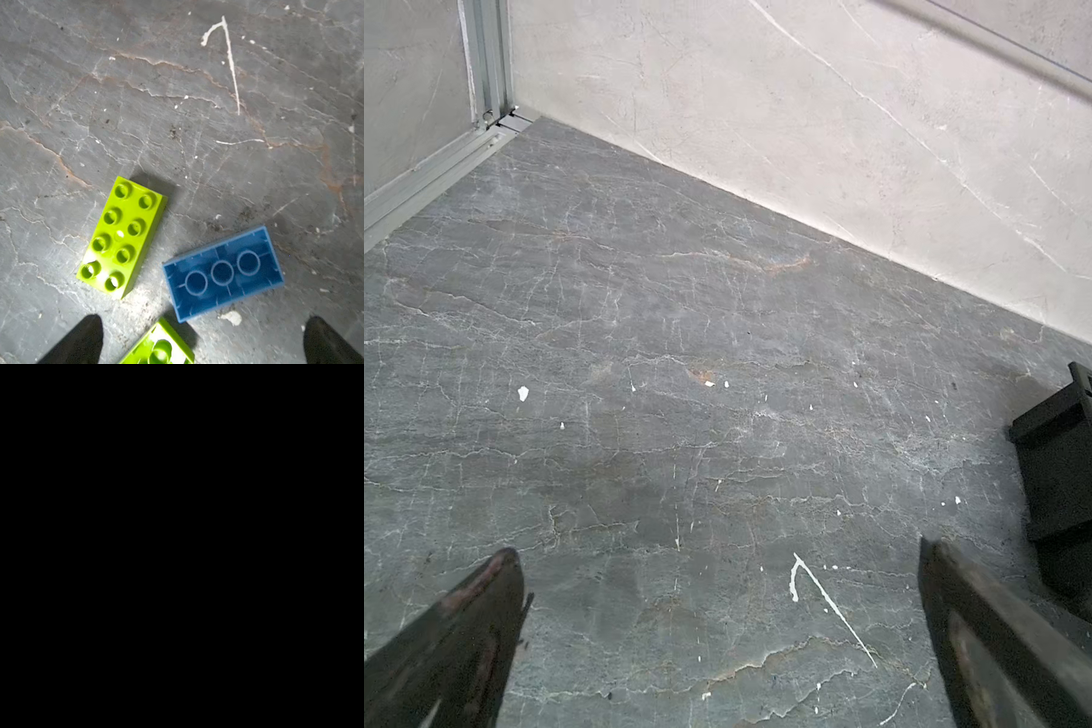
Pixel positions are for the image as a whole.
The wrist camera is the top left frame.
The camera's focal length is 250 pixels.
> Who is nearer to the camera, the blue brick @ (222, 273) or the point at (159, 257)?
blue brick @ (222, 273)
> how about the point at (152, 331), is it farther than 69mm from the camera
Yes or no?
yes
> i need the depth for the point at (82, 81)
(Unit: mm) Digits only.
192
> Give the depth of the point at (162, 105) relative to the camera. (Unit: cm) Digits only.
17.9
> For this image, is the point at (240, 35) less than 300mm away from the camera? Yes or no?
yes
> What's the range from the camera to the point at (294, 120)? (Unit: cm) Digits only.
16.3
